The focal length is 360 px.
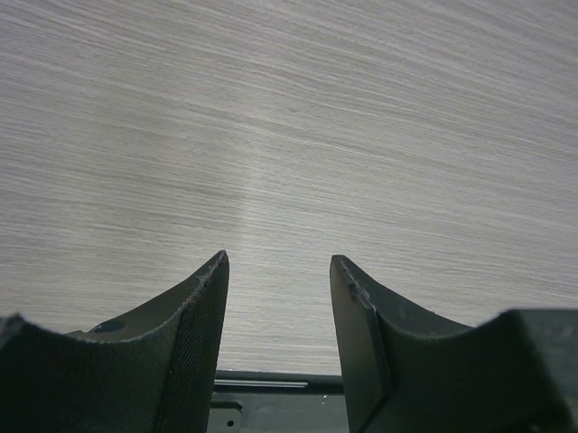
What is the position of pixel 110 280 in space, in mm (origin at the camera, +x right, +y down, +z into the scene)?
(-149, 51, 292)

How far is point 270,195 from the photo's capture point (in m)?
0.319

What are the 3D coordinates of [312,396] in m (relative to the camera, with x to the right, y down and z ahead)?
(0.022, 0.179, 0.355)

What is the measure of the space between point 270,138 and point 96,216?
0.518 ft

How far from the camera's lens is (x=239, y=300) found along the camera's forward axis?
324 millimetres

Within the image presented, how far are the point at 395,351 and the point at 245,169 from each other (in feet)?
0.853

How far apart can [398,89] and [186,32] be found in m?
0.198

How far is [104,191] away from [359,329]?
0.258 meters

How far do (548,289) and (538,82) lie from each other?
9.46 inches

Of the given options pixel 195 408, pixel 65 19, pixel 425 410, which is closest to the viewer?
pixel 425 410

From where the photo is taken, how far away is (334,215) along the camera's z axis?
337mm

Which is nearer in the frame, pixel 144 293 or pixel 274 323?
pixel 144 293

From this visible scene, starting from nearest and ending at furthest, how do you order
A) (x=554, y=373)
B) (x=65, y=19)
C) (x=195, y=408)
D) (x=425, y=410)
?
(x=554, y=373) → (x=425, y=410) → (x=195, y=408) → (x=65, y=19)

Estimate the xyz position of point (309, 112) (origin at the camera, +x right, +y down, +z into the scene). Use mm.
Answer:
(18, -96, 319)

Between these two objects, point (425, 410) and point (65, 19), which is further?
point (65, 19)

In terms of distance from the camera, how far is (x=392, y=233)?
35.7 centimetres

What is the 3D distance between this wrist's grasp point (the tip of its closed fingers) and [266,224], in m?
0.174

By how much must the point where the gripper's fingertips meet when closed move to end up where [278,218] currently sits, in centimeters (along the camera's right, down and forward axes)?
(-0.7, -1.8, 17.4)

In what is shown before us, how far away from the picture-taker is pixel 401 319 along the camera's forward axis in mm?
81

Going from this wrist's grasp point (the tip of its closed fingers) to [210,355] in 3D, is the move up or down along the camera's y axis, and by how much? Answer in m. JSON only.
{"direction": "down", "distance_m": 0.026}

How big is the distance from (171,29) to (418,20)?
22.8cm

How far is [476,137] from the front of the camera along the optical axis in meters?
0.369

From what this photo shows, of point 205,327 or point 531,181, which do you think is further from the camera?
point 531,181

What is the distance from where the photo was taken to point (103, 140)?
10.95 inches

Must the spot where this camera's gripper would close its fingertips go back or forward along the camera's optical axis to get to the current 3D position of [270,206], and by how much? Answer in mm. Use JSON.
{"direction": "forward", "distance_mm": 171}

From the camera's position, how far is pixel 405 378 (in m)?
0.062

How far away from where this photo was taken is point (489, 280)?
0.397 meters
